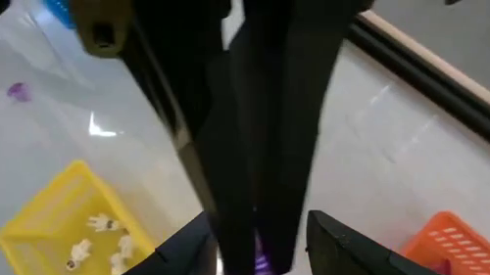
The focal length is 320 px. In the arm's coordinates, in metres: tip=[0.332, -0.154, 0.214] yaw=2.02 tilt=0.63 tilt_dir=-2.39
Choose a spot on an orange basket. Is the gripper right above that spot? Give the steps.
Orange basket: at (449, 249)
Spot straight below the gripper: (269, 228)
Gap right in the picture ≈ 0.134 m
Gap up in the picture ≈ -0.006 m
Picture right, in the arm's axes = (cos(yaw), sin(yaw)) = (cos(2.02), sin(2.02)) = (-0.434, 0.901)
Picture up, in the arm's axes = (-sin(yaw), cos(yaw)) = (-0.901, -0.434)
Move = gap right × picture right + gap up × picture up = 0.134 × (-0.434, 0.901) + (-0.006) × (-0.901, -0.434) = (-0.053, 0.123) m
New position = tip + move = (0.332, -0.154) + (-0.053, 0.123) = (0.279, -0.031) m
Length of the move = √((-0.053)² + 0.123²) = 0.134 m
Lined up (within 0.02 m)? 0.134 ≥ 0.02, so no
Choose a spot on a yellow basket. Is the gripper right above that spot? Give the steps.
Yellow basket: at (37, 238)
Spot straight below the gripper: (269, 228)
Gap right in the picture ≈ -0.267 m
Gap up in the picture ≈ 0.006 m, ignoring height (the point only appears below the landing spot because of the viewpoint)
Picture right, in the arm's axes = (cos(yaw), sin(yaw)) = (cos(2.02), sin(2.02)) = (-0.434, 0.901)
Picture up, in the arm's axes = (-sin(yaw), cos(yaw)) = (-0.901, -0.434)
Move = gap right × picture right + gap up × picture up = -0.267 × (-0.434, 0.901) + 0.006 × (-0.901, -0.434) = (0.110, -0.243) m
New position = tip + move = (0.332, -0.154) + (0.110, -0.243) = (0.442, -0.397) m
Length of the move = √(0.110² + (-0.243)²) = 0.267 m
Lined up (within 0.02 m)? 0.267 ≥ 0.02, so no
